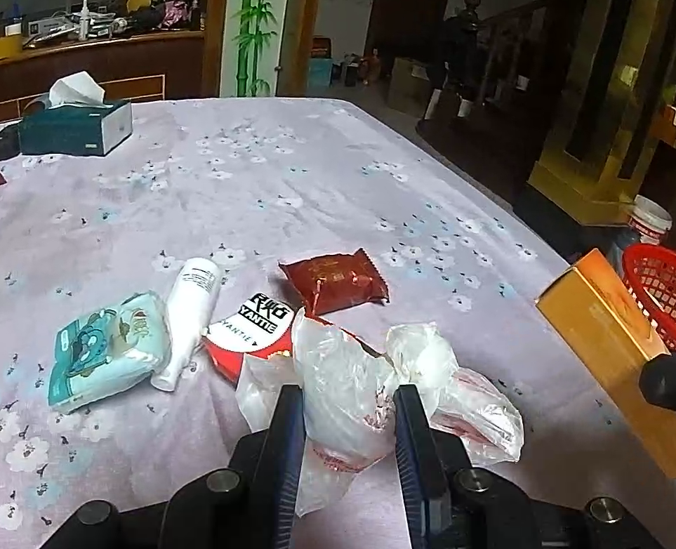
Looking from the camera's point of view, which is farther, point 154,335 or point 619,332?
point 154,335

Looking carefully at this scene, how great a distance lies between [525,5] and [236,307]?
3454mm

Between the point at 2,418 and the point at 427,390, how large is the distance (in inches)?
9.17

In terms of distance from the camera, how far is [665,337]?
30.2cm

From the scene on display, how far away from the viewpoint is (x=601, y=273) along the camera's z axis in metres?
0.16

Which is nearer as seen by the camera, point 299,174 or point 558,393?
point 558,393

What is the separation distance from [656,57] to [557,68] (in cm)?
149.6

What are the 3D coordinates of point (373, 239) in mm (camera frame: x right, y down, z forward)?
(32, -31, 385)

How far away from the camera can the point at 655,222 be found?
1927 millimetres

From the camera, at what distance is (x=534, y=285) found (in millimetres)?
354

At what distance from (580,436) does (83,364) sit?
0.29 meters

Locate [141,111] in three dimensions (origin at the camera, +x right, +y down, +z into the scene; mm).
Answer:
(-324, -270, 624)

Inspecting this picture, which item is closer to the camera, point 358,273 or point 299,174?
point 358,273

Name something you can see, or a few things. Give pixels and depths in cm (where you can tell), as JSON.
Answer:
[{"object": "crumpled clear plastic bag", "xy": [346, 374]}, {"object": "teal tissue pack", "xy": [107, 346], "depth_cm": 20.0}, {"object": "red-and-white packet", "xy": [255, 332], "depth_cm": 23.5}, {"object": "tissue box", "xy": [79, 121], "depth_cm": 44.5}, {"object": "dark red wrapper", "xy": [335, 279], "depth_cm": 28.5}, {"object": "cluttered wooden counter", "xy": [72, 51], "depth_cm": 80.7}]

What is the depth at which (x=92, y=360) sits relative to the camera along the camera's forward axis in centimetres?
19.7

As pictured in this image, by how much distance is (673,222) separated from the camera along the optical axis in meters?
2.07

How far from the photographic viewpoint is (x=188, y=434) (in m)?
0.20

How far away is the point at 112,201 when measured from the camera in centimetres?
38.5
